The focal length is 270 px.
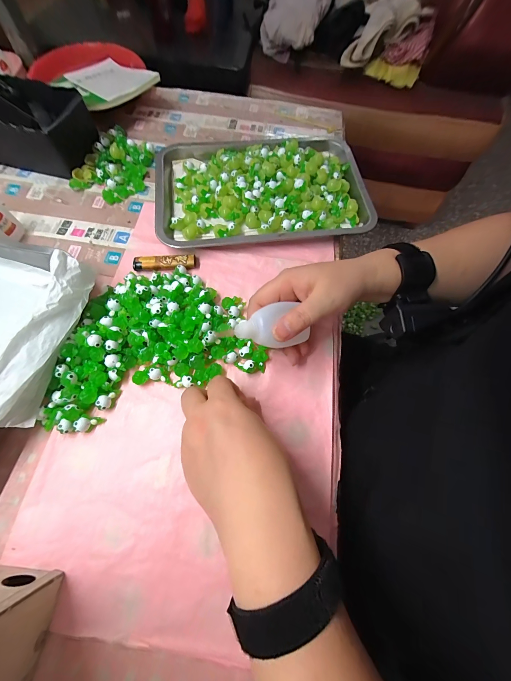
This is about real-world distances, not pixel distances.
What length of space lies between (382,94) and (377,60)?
0.084 meters

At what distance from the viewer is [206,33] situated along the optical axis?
85.4 cm

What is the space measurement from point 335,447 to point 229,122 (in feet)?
1.820

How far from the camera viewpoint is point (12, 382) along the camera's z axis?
24.7 centimetres

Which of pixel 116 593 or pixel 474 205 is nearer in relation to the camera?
pixel 116 593

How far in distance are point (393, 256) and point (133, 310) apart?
0.959ft

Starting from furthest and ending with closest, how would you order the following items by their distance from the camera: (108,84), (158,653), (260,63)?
(260,63) > (108,84) > (158,653)

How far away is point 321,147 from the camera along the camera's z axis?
1.461ft

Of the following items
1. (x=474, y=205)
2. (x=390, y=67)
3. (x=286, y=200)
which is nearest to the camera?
(x=286, y=200)

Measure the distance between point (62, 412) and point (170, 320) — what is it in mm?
140

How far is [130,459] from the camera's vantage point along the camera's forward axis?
0.269 metres

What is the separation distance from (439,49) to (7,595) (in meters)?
1.312

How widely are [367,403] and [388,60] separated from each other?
1.014 m

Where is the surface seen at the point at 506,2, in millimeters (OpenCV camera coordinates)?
(583, -785, 616)

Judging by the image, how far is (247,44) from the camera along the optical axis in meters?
0.899

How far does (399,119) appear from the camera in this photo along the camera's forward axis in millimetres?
860

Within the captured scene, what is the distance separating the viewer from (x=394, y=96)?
819mm

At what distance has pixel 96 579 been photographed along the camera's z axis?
231 millimetres

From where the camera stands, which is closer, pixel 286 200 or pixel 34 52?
pixel 286 200

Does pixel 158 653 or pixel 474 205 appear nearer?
pixel 158 653

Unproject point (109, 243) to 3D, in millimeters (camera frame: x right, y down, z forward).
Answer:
(-205, -136, 373)

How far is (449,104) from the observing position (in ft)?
2.671

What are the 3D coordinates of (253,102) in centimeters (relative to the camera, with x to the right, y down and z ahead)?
(-0.3, -44.6, 49.8)
